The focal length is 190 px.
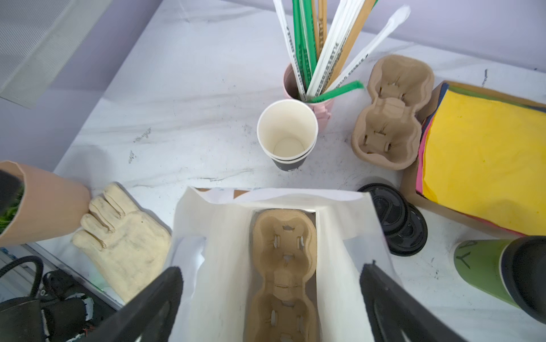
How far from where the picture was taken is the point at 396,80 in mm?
390

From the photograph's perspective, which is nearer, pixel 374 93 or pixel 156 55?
pixel 374 93

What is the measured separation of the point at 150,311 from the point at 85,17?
0.504m

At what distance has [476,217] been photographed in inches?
11.27

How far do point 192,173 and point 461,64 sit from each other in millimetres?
614

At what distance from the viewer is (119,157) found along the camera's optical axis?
1.455ft

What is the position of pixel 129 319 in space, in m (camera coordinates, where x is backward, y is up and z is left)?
(-0.064, -0.047, 0.047)

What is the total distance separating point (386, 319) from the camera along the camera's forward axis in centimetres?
7.8

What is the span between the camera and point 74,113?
1.563 feet

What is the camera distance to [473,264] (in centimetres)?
27.3

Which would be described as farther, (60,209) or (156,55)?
(156,55)

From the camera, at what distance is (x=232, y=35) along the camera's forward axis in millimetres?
499

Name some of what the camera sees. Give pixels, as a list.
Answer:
- white cartoon-printed paper bag (219, 225)
- brown moulded-pulp cup carrier (283, 252)

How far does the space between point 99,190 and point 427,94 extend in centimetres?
69.0

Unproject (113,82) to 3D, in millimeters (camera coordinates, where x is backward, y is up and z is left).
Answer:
(-506, 208, 412)

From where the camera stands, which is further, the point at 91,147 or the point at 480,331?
the point at 91,147

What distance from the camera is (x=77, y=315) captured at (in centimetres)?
33.3

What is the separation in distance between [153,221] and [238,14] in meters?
0.524
